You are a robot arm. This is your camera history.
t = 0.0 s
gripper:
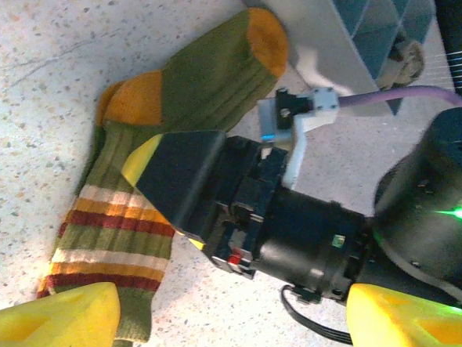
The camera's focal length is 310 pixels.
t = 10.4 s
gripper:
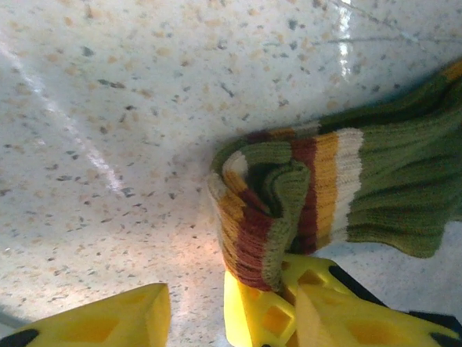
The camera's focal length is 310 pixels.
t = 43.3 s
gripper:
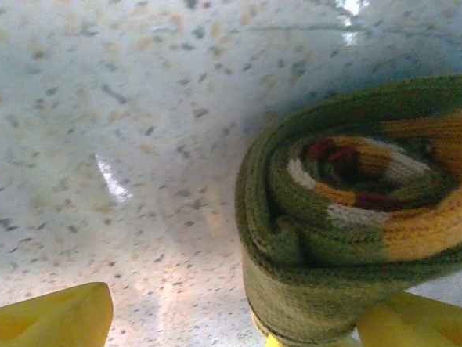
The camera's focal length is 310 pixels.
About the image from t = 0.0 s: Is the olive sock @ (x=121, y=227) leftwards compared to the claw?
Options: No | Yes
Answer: Yes
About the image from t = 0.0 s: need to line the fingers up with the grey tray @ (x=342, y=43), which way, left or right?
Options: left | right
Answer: right
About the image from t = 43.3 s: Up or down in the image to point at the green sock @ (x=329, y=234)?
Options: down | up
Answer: up
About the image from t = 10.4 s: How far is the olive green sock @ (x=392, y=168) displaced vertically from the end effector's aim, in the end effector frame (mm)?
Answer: up by 19 millimeters
